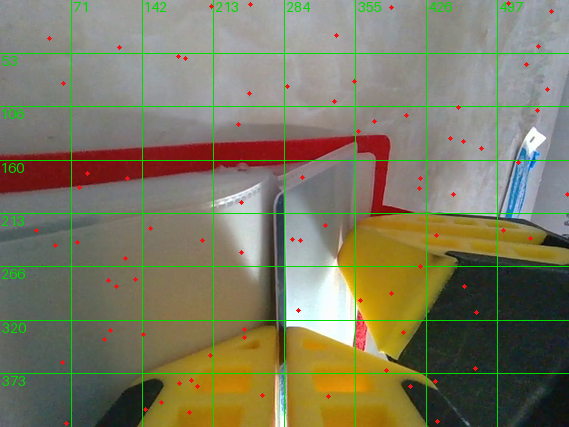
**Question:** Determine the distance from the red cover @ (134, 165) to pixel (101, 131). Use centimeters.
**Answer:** 0.8 cm

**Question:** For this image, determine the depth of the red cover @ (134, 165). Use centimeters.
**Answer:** 6.7 cm

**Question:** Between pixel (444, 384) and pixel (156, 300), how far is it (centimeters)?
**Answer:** 7.7 cm

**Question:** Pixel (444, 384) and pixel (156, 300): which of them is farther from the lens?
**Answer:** pixel (444, 384)

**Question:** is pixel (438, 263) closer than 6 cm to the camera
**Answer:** no

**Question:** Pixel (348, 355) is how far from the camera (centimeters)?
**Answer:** 7.3 cm

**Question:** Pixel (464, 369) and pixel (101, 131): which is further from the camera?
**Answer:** pixel (464, 369)

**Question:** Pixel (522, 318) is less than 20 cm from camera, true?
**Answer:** yes

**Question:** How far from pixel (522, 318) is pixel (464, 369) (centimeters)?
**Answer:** 1.9 cm

